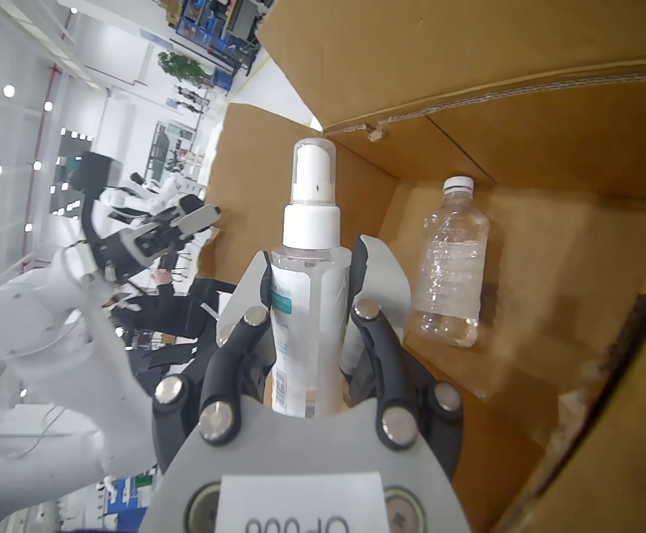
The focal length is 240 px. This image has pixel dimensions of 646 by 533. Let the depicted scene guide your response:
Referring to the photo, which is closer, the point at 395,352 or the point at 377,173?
the point at 395,352

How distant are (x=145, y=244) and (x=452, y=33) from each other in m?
0.331

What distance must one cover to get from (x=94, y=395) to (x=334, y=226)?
40.4 centimetres

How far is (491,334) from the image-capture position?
0.782 feet

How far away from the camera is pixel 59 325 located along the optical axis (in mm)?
255

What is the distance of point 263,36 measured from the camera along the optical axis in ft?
0.701

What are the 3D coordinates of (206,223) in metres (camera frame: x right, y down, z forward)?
(-0.129, -0.036, 0.281)

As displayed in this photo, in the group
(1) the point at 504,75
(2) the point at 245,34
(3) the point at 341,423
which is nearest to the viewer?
(3) the point at 341,423

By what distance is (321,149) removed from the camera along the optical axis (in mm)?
112

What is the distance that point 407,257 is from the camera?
0.342 meters

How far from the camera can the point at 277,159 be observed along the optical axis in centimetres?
29.9

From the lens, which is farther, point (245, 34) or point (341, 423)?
point (245, 34)

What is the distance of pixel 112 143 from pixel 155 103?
1515mm

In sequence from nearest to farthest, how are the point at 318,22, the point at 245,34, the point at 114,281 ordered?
the point at 318,22, the point at 114,281, the point at 245,34

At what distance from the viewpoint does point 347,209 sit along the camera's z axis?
1.160 feet

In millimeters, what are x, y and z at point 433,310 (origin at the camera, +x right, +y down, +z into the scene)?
(125, 61, 257)

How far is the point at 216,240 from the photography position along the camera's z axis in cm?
30.2

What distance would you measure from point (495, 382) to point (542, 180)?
19.7 cm

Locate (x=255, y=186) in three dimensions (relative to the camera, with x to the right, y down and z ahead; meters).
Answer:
(-0.077, -0.085, 0.301)

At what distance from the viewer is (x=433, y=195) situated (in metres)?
0.325

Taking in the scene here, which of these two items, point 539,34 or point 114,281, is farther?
point 114,281

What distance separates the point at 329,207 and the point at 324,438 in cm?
8.6

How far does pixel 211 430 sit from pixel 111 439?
444 mm
